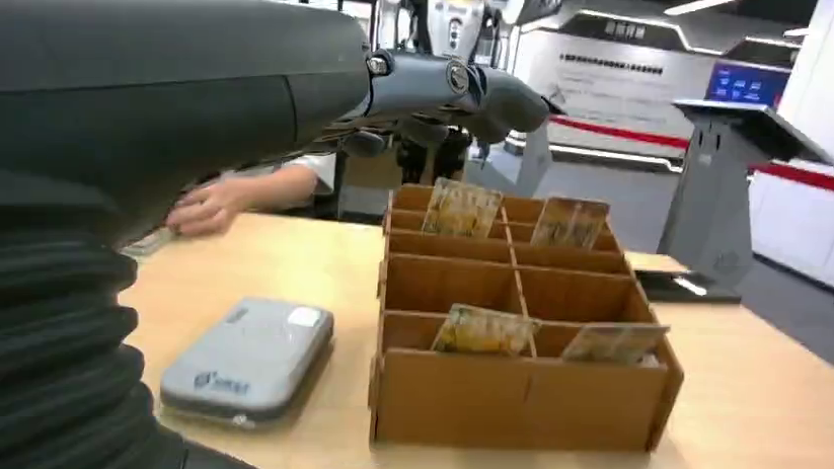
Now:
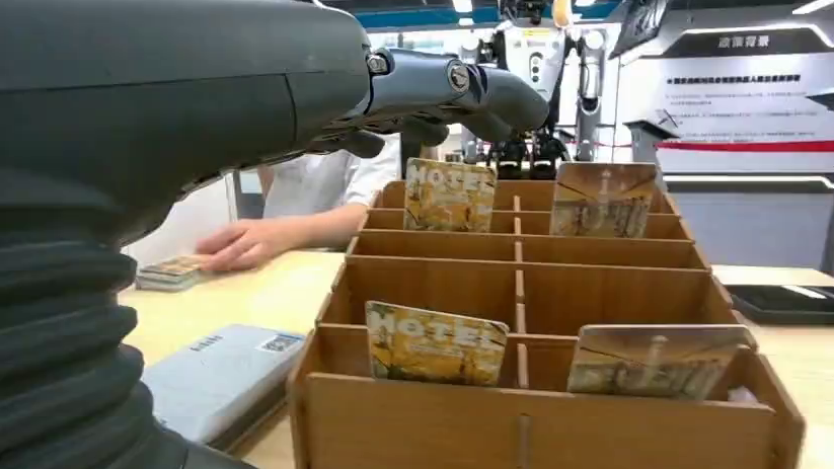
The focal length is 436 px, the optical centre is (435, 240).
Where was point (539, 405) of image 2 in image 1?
[546, 369]
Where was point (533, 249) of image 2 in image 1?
[521, 254]
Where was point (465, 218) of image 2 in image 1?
[472, 226]
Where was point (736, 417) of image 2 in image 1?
[650, 374]
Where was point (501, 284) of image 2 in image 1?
[500, 280]
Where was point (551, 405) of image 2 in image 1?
[553, 369]
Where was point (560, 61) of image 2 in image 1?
[478, 30]
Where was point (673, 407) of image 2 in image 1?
[620, 368]
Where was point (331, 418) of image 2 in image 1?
[404, 381]
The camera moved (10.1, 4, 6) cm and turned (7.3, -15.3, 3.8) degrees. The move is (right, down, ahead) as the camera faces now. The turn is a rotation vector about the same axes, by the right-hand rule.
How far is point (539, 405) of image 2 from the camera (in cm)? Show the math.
Same point in image 1: (546, 369)
Lens distortion: small
Without the rotation = (546, 369) rotated by (-7.3, 15.3, -3.8) degrees = (705, 439)
Parallax in x = 705 - 539 = 166 px
Pixels from centre = 705 - 435 = 270 px
Depth = (focal length * move right - pixels from centre * move ahead) / parallax = (436 * 10.1 - 270 * 6) / 166 = (4403.6 - 1620) / 166 = 2783.6 / 166 = 16.8 cm
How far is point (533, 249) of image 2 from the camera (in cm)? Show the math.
Same point in image 1: (521, 254)
Lens distortion: small
Without the rotation = (521, 254) rotated by (-7.3, 15.3, -3.8) degrees = (657, 304)
Parallax in x = 657 - 533 = 124 px
Pixels from centre = 657 - 435 = 222 px
Depth = (focal length * move right - pixels from centre * move ahead) / parallax = (436 * 10.1 - 222 * 6) / 124 = (4403.6 - 1332) / 124 = 3071.6 / 124 = 24.8 cm
